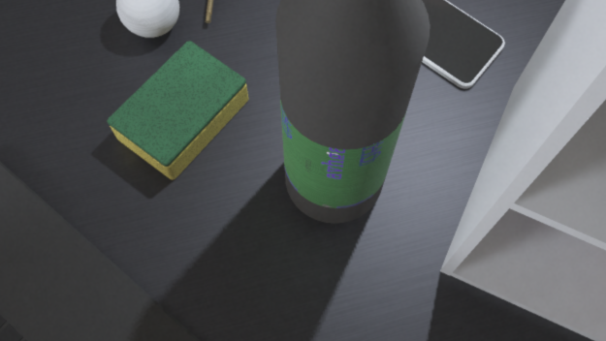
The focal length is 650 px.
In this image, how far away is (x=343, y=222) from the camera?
56.5 centimetres

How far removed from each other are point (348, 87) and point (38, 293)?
0.33m

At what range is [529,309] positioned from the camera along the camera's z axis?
53.2cm

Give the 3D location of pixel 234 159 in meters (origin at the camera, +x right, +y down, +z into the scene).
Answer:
(-0.062, -0.010, 0.589)

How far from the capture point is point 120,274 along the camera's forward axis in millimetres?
536

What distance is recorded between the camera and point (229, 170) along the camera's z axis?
58.4cm

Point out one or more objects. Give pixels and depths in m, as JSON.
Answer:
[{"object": "ball", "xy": [147, 6], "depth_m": 0.591}, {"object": "bottle", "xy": [347, 70], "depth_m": 0.343}, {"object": "sponge", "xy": [179, 109], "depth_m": 0.567}]

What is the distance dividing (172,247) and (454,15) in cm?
35.2

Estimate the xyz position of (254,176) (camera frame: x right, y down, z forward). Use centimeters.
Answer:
(-4.3, 0.6, 58.2)

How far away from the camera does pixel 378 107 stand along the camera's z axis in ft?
1.23

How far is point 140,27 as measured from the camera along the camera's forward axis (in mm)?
602

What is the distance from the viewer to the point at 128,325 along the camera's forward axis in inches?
20.50

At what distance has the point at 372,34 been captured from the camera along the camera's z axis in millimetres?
330
